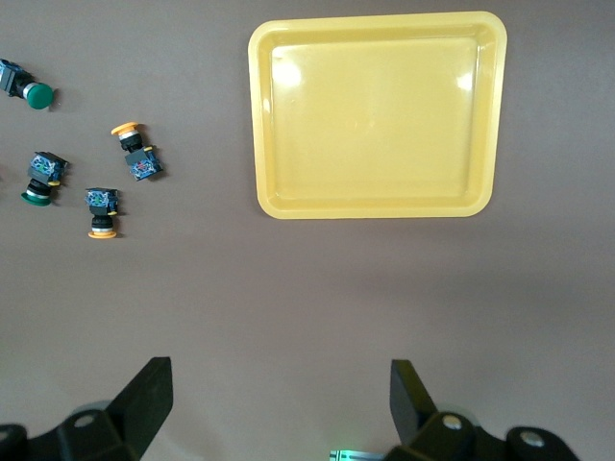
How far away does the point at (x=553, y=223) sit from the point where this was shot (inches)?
21.7
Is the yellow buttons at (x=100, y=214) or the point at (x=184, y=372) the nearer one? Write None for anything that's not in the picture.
yellow buttons at (x=100, y=214)
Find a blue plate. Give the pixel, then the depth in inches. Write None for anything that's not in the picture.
None
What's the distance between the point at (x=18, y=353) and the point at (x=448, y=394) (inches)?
30.6
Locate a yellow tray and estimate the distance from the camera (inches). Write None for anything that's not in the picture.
(x=260, y=114), 20.4 inches
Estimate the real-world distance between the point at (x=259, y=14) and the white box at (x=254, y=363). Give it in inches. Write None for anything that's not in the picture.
None
